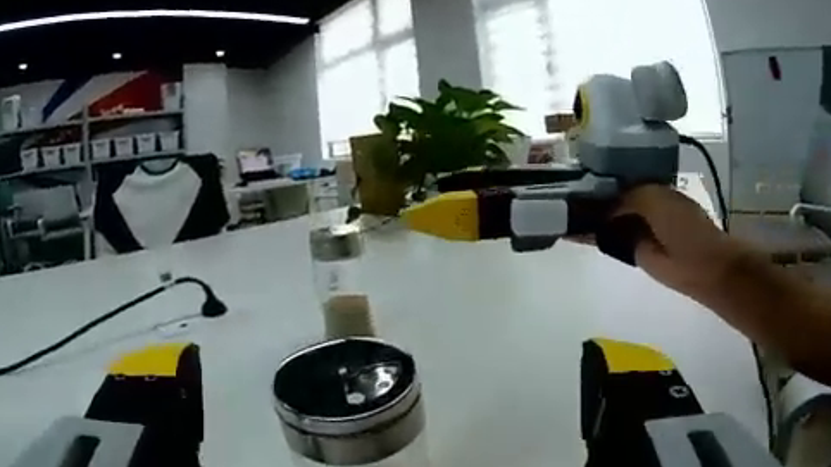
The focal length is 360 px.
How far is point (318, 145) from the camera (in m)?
4.426
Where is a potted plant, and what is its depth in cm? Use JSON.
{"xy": [454, 131], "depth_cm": 87.4}
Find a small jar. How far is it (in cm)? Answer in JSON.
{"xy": [335, 243], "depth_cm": 33.9}
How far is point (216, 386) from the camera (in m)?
0.269
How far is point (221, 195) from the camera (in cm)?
103.7
